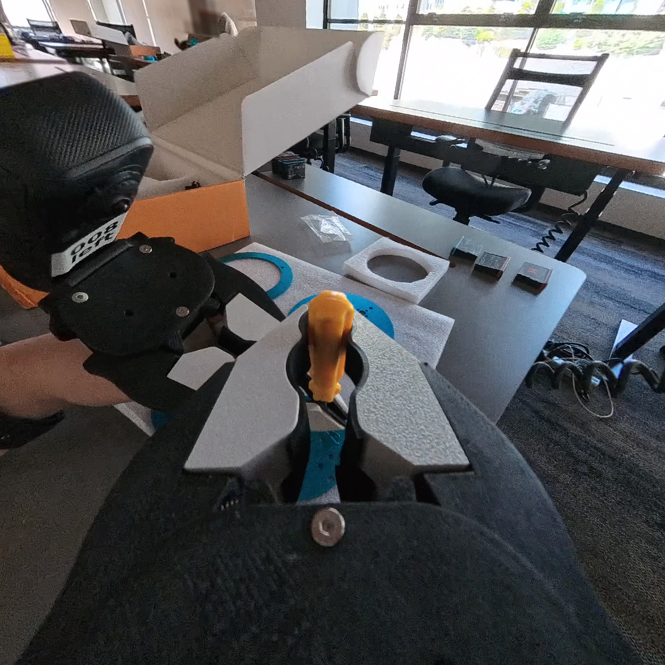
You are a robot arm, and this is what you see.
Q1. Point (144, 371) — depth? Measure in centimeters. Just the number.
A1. 13.4

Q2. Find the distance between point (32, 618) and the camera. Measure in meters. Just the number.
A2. 0.144

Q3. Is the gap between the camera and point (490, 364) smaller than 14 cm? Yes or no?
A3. no

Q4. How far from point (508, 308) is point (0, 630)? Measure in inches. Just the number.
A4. 19.4

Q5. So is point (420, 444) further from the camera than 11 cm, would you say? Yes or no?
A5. no

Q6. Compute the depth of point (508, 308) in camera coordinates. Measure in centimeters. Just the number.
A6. 36.6

